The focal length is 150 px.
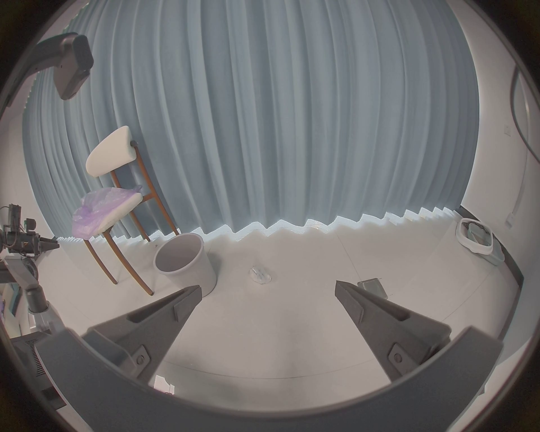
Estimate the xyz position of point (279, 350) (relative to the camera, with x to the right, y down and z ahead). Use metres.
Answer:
(0.031, 0.467, 0.407)

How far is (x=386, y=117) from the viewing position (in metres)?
0.570

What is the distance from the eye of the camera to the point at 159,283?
65.8cm

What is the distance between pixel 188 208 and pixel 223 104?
26.35 inches

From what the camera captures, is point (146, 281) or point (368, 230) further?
point (368, 230)

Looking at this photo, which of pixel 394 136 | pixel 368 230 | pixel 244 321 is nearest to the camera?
pixel 244 321

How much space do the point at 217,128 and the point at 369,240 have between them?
3.439 feet

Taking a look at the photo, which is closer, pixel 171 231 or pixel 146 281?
pixel 146 281

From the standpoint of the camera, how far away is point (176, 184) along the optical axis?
792 millimetres

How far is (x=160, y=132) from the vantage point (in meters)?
0.600

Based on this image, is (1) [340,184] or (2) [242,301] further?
(1) [340,184]

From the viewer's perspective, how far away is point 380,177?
30.24 inches

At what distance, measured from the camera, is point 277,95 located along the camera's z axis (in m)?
0.556

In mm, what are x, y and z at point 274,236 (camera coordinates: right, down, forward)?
(25, 119, 933)

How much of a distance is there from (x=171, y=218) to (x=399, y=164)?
153.9 cm

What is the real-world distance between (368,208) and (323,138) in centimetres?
57.1

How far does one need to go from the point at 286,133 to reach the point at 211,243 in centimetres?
78.9

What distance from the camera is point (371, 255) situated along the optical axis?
70.2cm

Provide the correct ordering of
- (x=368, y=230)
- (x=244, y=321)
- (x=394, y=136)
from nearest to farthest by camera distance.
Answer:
1. (x=244, y=321)
2. (x=394, y=136)
3. (x=368, y=230)

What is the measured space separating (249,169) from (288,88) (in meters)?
0.454

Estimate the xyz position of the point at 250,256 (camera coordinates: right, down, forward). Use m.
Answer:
(-0.108, 0.218, 0.799)

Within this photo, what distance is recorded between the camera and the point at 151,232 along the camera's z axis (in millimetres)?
975

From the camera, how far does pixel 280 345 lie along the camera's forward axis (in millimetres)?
422
